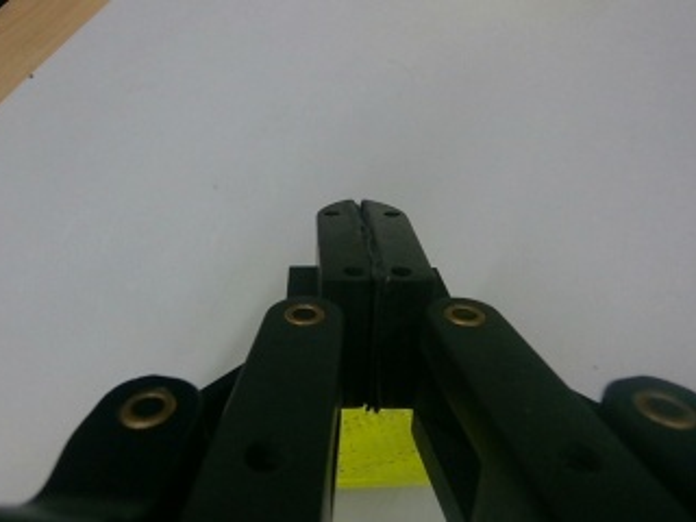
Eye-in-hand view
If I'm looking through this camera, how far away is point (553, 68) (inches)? 7.5 inches or so.
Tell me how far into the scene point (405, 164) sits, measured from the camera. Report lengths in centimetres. Point (405, 164) sits about 18.3 centimetres away.
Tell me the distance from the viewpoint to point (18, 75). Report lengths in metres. It's roughly 0.257 metres from the lens.
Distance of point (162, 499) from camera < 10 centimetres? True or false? True
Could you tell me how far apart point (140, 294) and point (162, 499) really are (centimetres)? That's roughly 14.0 centimetres.
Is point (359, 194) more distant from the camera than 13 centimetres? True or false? True
